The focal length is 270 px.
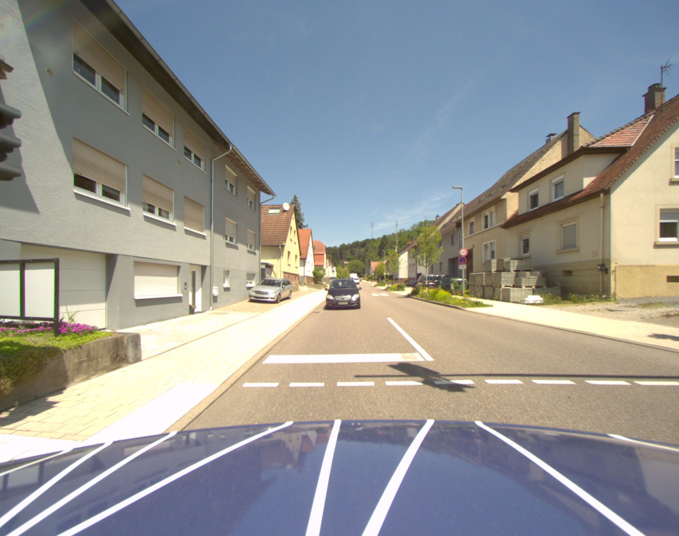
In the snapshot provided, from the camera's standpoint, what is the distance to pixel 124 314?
769 centimetres

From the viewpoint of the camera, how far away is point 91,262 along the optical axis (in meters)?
7.21

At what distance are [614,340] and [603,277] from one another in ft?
26.3

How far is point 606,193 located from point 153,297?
61.1 feet

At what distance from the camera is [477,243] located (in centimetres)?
2554

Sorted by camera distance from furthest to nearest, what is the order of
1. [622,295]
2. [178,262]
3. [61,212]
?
1. [622,295]
2. [178,262]
3. [61,212]

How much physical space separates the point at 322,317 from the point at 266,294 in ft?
16.4

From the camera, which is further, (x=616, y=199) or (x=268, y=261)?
(x=268, y=261)

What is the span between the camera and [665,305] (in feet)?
35.1

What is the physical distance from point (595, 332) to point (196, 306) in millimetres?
14102

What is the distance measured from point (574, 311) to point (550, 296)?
11.7 ft

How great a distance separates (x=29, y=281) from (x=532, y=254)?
71.6ft

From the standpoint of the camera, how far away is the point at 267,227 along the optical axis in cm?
2804

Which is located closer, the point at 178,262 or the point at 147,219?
the point at 147,219

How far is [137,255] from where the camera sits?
8.28 m

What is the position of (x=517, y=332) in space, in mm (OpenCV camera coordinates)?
(5375, 1955, 8197)

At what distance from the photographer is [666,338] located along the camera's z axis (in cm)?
670

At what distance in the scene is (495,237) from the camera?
22.4 meters

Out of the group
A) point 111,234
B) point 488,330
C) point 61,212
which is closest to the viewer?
point 61,212

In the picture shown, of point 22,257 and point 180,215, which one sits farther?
point 180,215

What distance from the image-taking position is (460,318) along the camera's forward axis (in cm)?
1112

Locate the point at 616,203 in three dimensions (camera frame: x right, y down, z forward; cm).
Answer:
(1231, -282, 1244)

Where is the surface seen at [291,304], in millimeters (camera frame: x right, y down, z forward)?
(-2942, 2277, 16558)
